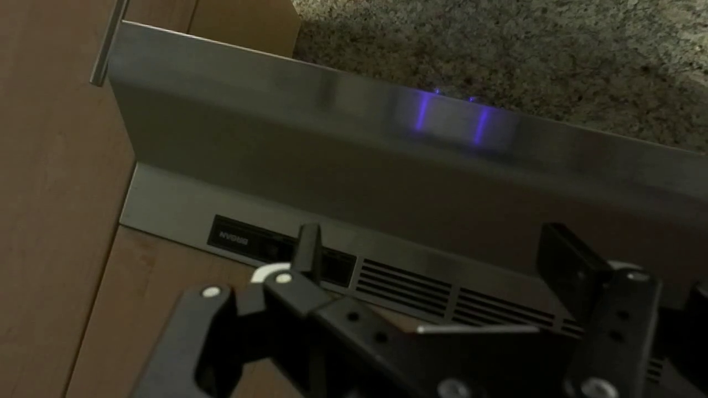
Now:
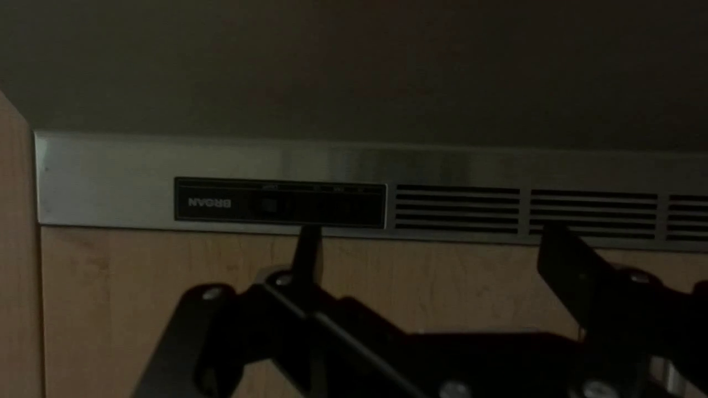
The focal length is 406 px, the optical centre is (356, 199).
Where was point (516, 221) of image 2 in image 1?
[445, 308]
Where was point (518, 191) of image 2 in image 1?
[450, 286]
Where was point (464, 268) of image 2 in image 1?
hidden
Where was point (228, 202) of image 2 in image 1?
[246, 241]
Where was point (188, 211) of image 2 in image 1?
[217, 240]
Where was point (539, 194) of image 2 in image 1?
[465, 292]
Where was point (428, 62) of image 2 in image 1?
[384, 188]
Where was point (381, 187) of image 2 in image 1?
[353, 257]
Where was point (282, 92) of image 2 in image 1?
[296, 181]
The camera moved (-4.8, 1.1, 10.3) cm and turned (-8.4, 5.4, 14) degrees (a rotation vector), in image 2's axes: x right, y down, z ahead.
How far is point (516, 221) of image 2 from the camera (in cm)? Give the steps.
In image 1: (445, 308)
Lens distortion: small
With the camera's turn undone = (445, 308) rotated by (8.4, -5.4, -14) degrees = (420, 226)
Disparity in x = 420 - 516 = -96 px
Pixels from centre = 420 - 356 = 64 px
Depth = (focal length * move right - pixels from centre * move ahead) / disparity = (406 * (-4.8) - 64 * 10.3) / (-96) = (-1948.8 - 659.2) / (-96) = -2608 / (-96) = 27.2 cm
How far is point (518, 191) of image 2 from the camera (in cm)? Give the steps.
In image 1: (450, 286)
Lens distortion: small
With the camera's turn undone = (450, 286) rotated by (8.4, -5.4, -14) degrees = (420, 205)
Disparity in x = 420 - 518 = -98 px
Pixels from centre = 420 - 356 = 64 px
Depth = (focal length * move right - pixels from centre * move ahead) / disparity = (406 * (-4.8) - 64 * 10.3) / (-98) = (-1948.8 - 659.2) / (-98) = -2608 / (-98) = 26.6 cm
